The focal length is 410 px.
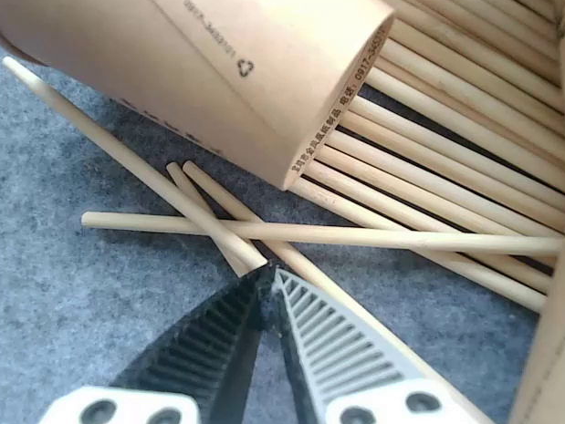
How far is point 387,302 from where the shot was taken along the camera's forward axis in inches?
5.27

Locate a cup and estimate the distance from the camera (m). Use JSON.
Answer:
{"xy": [222, 59], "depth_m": 0.088}

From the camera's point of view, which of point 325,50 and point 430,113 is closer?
point 325,50

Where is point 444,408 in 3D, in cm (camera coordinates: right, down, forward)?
(2.6, 3.2, 6.7)

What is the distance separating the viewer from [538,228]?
5.01 inches

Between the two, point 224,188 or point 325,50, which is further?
point 224,188

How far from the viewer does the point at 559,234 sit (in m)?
0.13

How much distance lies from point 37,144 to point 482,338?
167mm

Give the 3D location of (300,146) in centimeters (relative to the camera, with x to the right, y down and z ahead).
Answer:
(0.4, -1.5, 9.2)

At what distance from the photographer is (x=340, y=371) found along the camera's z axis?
0.08 m

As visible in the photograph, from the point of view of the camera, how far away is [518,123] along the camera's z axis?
12.9cm

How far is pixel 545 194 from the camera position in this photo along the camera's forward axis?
12.8cm

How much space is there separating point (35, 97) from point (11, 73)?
1.4 centimetres

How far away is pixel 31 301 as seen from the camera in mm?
146

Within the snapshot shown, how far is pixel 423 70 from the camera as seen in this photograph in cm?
13.3

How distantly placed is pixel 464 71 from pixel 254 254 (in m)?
0.09

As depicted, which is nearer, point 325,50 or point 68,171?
point 325,50

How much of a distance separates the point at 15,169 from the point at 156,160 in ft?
0.18
